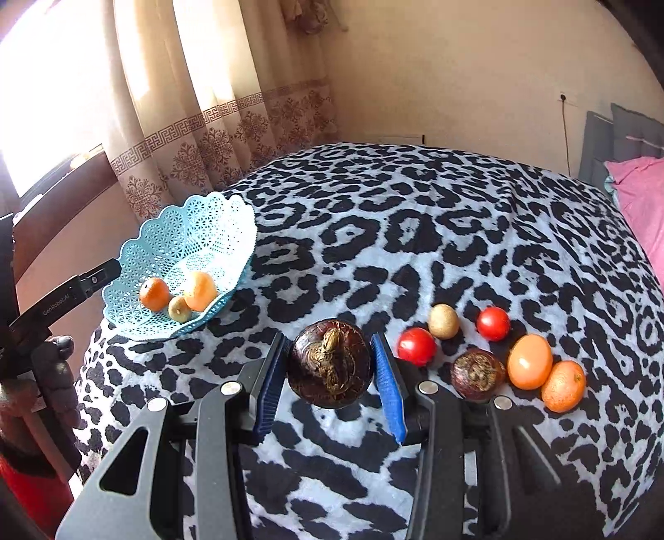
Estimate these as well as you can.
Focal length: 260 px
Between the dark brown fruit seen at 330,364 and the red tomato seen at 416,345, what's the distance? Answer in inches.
3.7 inches
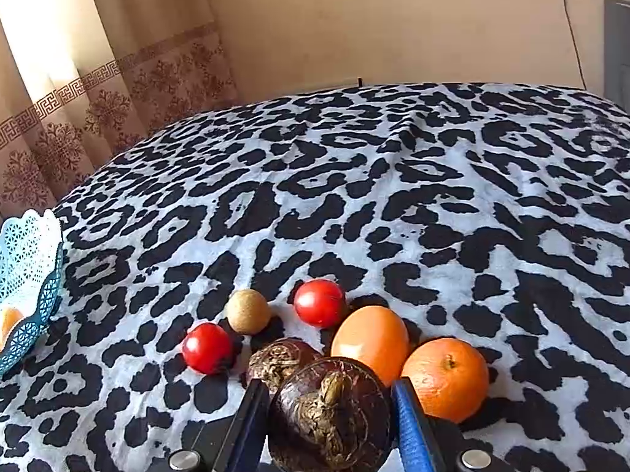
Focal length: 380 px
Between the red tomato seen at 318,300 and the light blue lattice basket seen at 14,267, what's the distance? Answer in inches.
14.8 inches
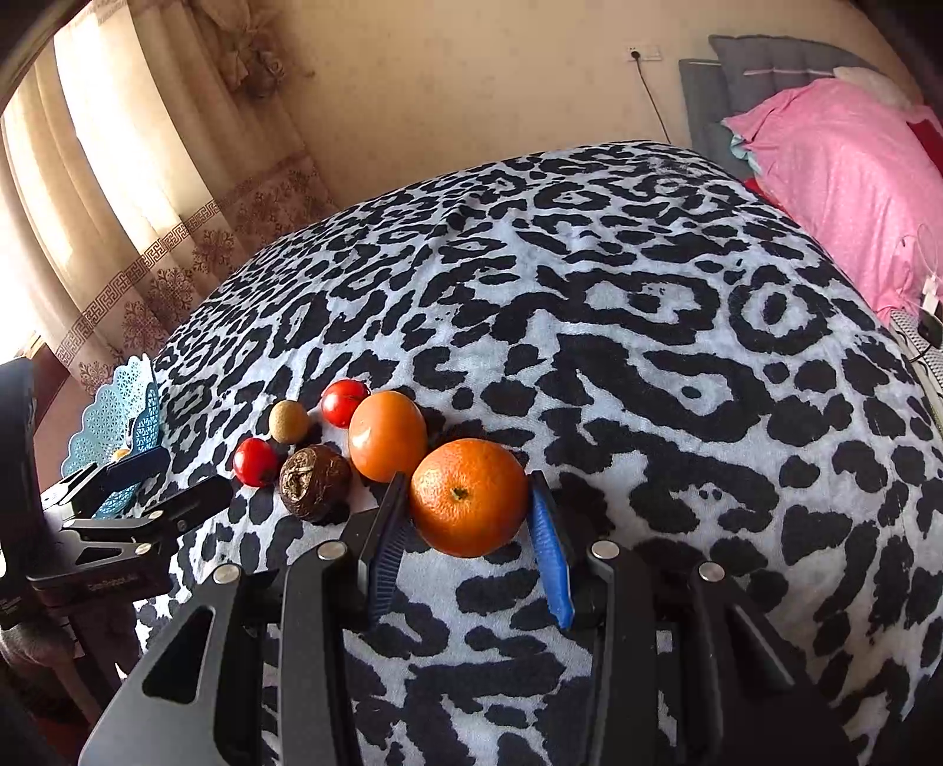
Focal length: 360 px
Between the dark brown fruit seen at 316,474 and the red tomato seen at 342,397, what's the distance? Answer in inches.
1.8 inches
